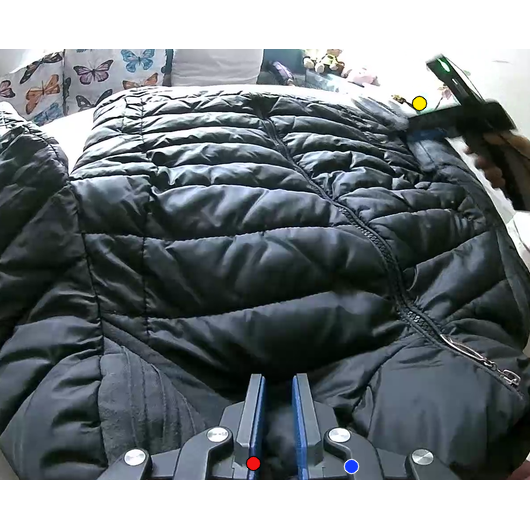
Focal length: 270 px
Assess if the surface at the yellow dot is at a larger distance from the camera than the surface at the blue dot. Yes
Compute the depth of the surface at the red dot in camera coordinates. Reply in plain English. Seen from the camera, the surface at the red dot lies at a depth of 0.063 m.
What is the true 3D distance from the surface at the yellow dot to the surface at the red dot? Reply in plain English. The direct distance between the surface at the yellow dot and the surface at the red dot works out to 1.969 m.
